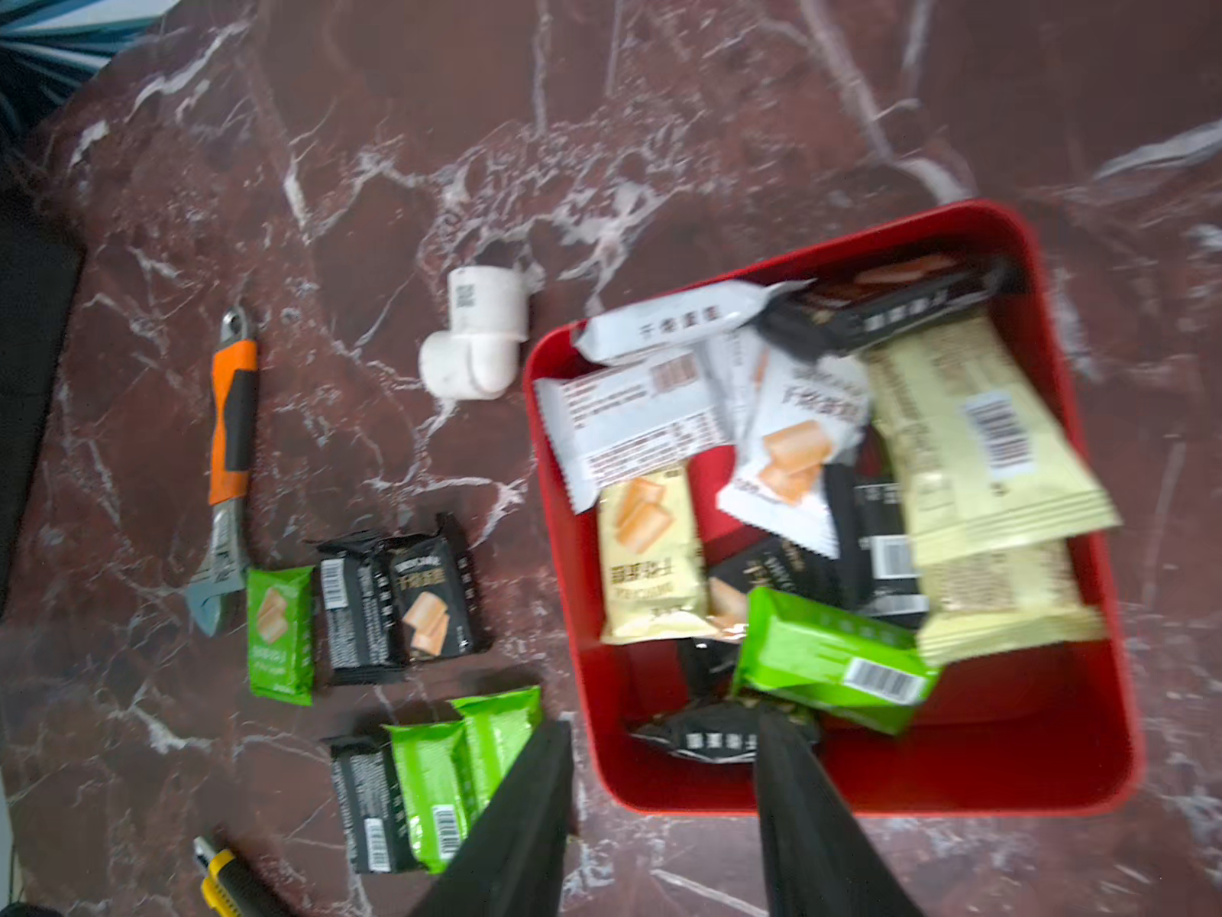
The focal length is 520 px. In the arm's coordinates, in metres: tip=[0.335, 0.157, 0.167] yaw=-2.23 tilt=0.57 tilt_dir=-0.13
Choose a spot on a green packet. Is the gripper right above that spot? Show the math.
Green packet: at (843, 663)
Spot straight below the gripper: (751, 596)
Error right in the picture ≈ 0.034 m
Error up in the picture ≈ -0.023 m
Picture right, in the arm's axes = (cos(yaw), sin(yaw)) = (cos(-2.23), sin(-2.23)) = (-0.612, -0.790)
Picture up, in the arm's axes = (-sin(yaw), cos(yaw)) = (0.790, -0.612)
Move = error right × picture right + error up × picture up = 0.034 × (-0.612, -0.790) + (-0.023) × (0.790, -0.612) = (-0.039, -0.013) m
Target = tip + move = (0.335, 0.157) + (-0.039, -0.013) = (0.296, 0.144) m
Length of the move = √((-0.039)² + (-0.013)²) = 0.041 m
Lined up (within 0.02 m)? 0.041 ≥ 0.02, so no
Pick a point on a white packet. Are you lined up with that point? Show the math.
White packet: at (629, 418)
Spot straight below the gripper: (751, 596)
Error right in the picture ≈ -0.054 m
Error up in the picture ≈ 0.067 m
Picture right, in the arm's axes = (cos(yaw), sin(yaw)) = (cos(-2.23), sin(-2.23)) = (-0.612, -0.790)
Picture up, in the arm's axes = (-sin(yaw), cos(yaw)) = (0.790, -0.612)
Move = error right × picture right + error up × picture up = -0.054 × (-0.612, -0.790) + 0.067 × (0.790, -0.612) = (0.086, 0.002) m
Target = tip + move = (0.335, 0.157) + (0.086, 0.002) = (0.421, 0.159) m
Length of the move = √(0.086² + 0.002²) = 0.086 m
Lined up (within 0.02 m)? 0.086 ≥ 0.02, so no
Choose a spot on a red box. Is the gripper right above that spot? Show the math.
Red box: at (1021, 740)
Spot straight below the gripper: (751, 596)
Error right in the picture ≈ 0.099 m
Error up in the picture ≈ -0.050 m
Picture right, in the arm's axes = (cos(yaw), sin(yaw)) = (cos(-2.23), sin(-2.23)) = (-0.612, -0.790)
Picture up, in the arm's axes = (-sin(yaw), cos(yaw)) = (0.790, -0.612)
Move = error right × picture right + error up × picture up = 0.099 × (-0.612, -0.790) + (-0.050) × (0.790, -0.612) = (-0.100, -0.048) m
Target = tip + move = (0.335, 0.157) + (-0.100, -0.048) = (0.235, 0.109) m
Length of the move = √((-0.100)² + (-0.048)²) = 0.111 m
Lined up (within 0.02 m)? 0.111 ≥ 0.02, so no
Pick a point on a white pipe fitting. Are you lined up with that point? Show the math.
White pipe fitting: at (471, 354)
Spot straight below the gripper: (751, 596)
Error right in the picture ≈ -0.135 m
Error up in the picture ≈ 0.096 m
Picture right, in the arm's axes = (cos(yaw), sin(yaw)) = (cos(-2.23), sin(-2.23)) = (-0.612, -0.790)
Picture up, in the arm's axes = (-sin(yaw), cos(yaw)) = (0.790, -0.612)
Move = error right × picture right + error up × picture up = -0.135 × (-0.612, -0.790) + 0.096 × (0.790, -0.612) = (0.158, 0.048) m
Target = tip + move = (0.335, 0.157) + (0.158, 0.048) = (0.493, 0.205) m
Length of the move = √(0.158² + 0.048²) = 0.165 m
Lined up (within 0.02 m)? 0.165 ≥ 0.02, so no
